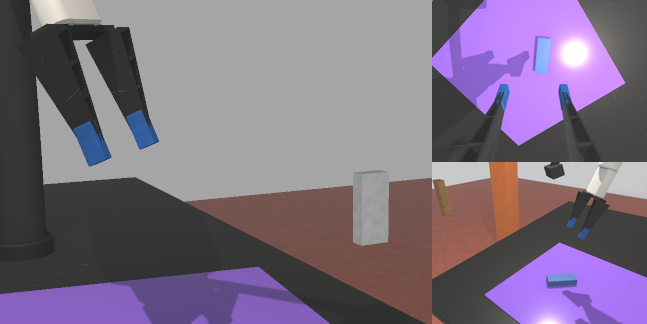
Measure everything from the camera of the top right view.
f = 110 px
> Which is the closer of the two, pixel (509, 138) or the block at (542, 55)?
block at (542, 55)
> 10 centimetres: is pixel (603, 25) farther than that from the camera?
yes
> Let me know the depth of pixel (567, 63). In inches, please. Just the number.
13
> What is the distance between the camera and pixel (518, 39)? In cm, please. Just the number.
30
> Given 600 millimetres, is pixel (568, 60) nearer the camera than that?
yes
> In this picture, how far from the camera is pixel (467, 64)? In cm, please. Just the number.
33
